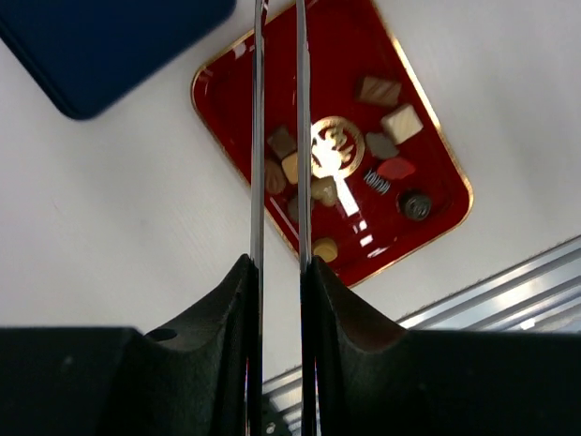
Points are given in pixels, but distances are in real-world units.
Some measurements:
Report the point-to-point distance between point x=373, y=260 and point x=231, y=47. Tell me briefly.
Going straight from point x=373, y=260 to point x=231, y=47 covers 9.0 inches.
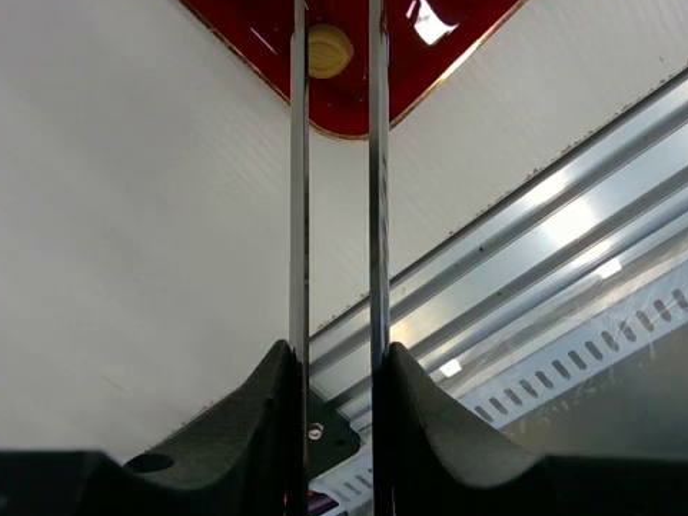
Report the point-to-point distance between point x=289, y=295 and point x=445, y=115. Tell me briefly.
Going straight from point x=289, y=295 to point x=445, y=115 covers 5.0 inches.
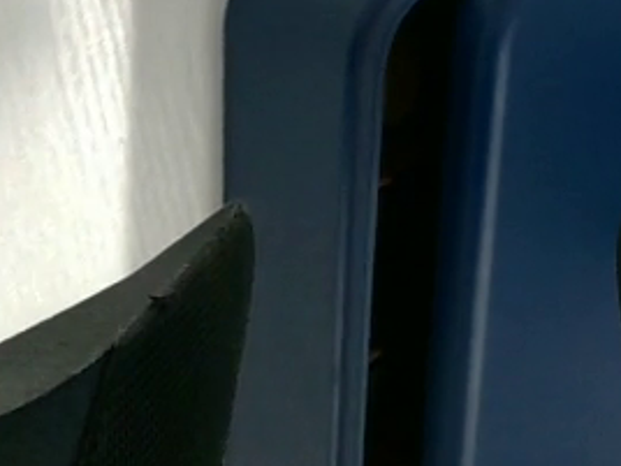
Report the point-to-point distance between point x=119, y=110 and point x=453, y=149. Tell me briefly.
Going straight from point x=119, y=110 to point x=453, y=149 covers 3.1 inches.
